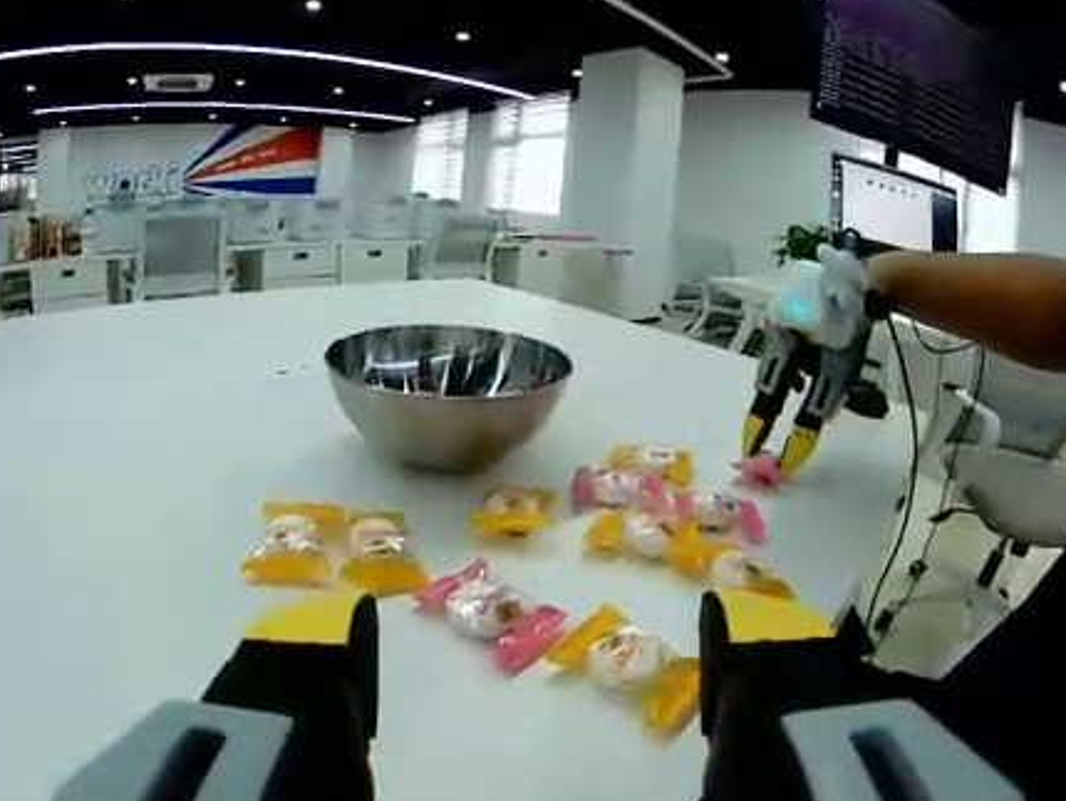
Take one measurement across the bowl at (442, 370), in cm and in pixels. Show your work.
Real size ≈ 15.7 cm
Edges: (338, 398), (559, 398)
Size in pixels = 559 - 338 = 221 px
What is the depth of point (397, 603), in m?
0.256
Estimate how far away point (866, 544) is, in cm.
33.0
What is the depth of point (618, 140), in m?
4.227
